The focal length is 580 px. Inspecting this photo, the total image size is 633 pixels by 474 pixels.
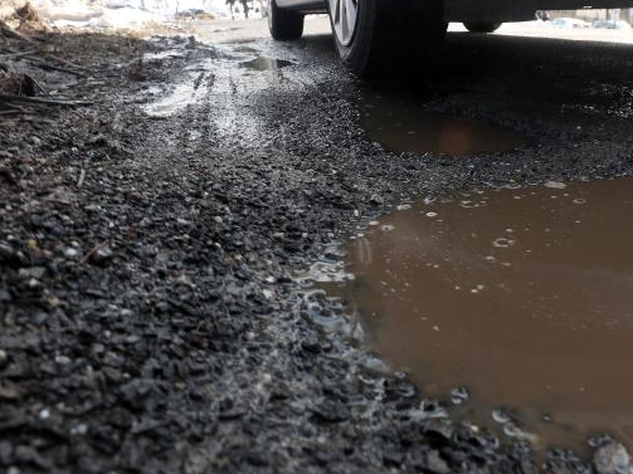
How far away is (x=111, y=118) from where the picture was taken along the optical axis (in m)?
2.28

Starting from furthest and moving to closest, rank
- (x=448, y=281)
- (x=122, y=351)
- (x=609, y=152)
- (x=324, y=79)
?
(x=324, y=79) > (x=609, y=152) > (x=448, y=281) > (x=122, y=351)

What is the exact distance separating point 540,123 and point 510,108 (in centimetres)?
26

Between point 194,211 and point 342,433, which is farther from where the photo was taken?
point 194,211

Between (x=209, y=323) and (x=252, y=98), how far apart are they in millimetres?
2024

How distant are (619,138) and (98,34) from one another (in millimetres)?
5123

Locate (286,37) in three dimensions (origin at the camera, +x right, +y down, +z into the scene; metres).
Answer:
(-0.28, -2.05, 5.99)

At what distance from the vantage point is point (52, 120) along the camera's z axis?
2.12 m

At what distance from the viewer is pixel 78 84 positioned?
2936 mm

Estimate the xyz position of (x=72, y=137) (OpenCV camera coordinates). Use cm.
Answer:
(-73, -31, 192)

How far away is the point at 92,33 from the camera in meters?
5.84

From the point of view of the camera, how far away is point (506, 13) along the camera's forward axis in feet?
7.85

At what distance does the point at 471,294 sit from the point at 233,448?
0.59 meters

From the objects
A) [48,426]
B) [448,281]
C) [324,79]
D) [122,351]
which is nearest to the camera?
[48,426]

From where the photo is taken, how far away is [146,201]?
1.51 meters

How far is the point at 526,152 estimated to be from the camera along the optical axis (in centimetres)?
197

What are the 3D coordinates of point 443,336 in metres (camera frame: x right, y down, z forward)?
(0.24, 0.18, 1.07)

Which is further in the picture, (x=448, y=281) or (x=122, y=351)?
(x=448, y=281)

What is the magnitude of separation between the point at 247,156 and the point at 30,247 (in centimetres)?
90

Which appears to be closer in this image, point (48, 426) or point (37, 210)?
point (48, 426)

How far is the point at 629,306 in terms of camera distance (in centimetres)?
110

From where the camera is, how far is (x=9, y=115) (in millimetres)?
2113

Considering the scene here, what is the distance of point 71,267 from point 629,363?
1021mm
